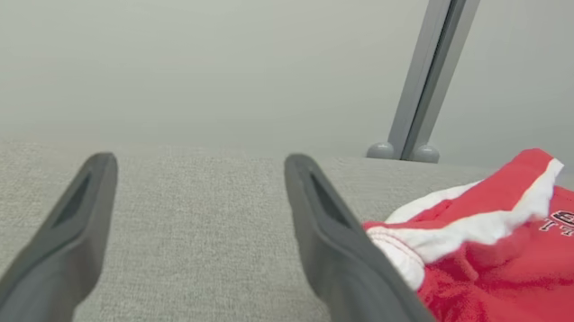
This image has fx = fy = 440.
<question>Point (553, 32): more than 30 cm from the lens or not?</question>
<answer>Yep.</answer>
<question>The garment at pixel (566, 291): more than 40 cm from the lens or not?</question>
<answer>Nope.</answer>
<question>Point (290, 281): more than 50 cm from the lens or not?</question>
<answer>Nope.</answer>
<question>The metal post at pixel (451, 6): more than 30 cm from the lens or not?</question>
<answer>Yep.</answer>
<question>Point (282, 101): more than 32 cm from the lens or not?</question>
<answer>Yep.</answer>
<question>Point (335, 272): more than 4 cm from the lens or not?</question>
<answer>Yep.</answer>
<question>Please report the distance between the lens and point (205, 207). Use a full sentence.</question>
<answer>The z-distance from the camera to point (205, 207) is 30.4 cm.</answer>
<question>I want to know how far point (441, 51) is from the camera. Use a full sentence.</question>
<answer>Point (441, 51) lies at roughly 67.6 cm from the camera.</answer>
